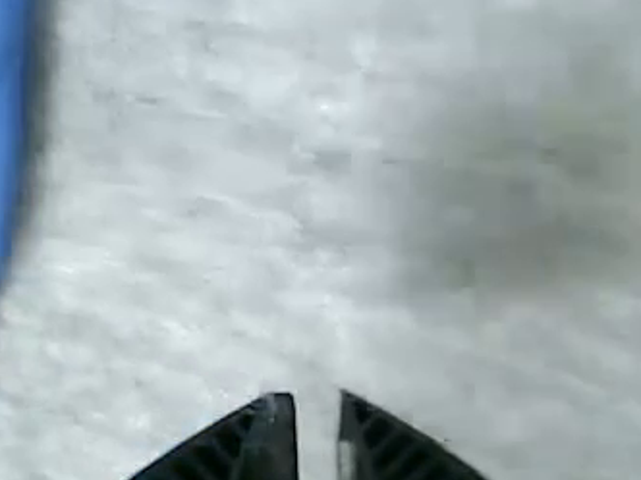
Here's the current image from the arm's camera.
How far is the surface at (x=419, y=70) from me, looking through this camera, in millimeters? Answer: About 139mm.
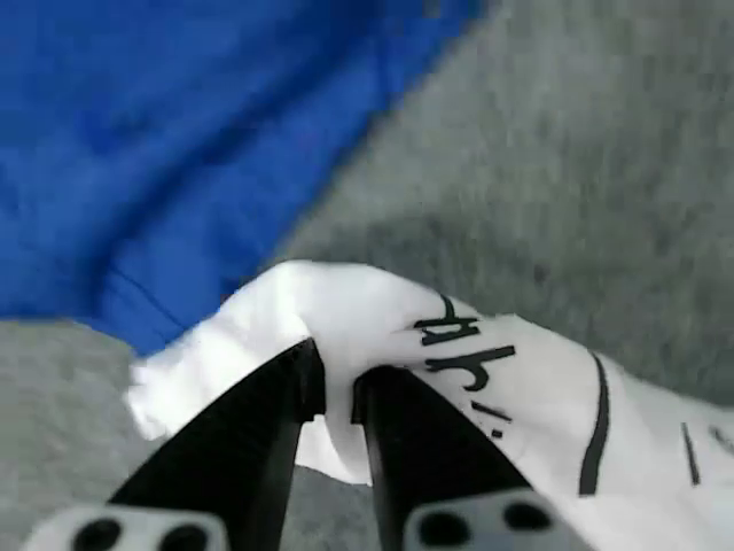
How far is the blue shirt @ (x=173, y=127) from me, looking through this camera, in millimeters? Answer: About 148mm.
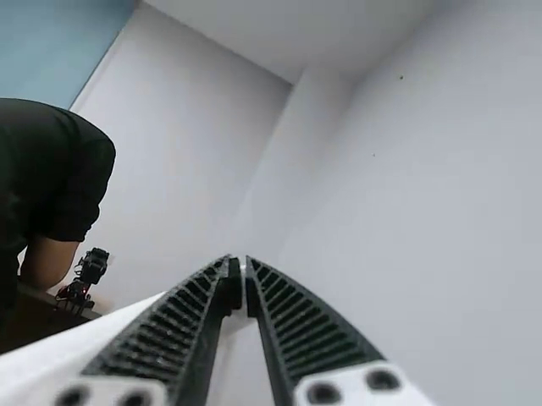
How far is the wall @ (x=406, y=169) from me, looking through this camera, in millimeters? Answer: About 884mm.
